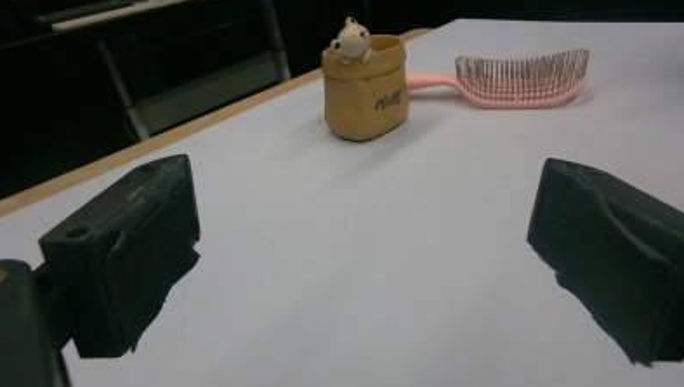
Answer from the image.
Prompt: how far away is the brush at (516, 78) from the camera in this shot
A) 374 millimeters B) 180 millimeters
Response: A

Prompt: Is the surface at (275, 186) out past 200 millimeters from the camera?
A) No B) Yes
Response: B

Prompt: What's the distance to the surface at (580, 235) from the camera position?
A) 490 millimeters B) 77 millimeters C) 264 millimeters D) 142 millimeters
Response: B

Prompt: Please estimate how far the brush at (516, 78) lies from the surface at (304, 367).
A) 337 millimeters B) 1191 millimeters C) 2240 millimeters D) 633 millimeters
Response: A

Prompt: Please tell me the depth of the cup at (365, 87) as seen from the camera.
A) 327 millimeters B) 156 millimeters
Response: A

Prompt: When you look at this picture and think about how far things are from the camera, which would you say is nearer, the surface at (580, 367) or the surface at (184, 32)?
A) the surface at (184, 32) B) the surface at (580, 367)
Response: B

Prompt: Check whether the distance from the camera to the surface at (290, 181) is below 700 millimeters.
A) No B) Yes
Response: B

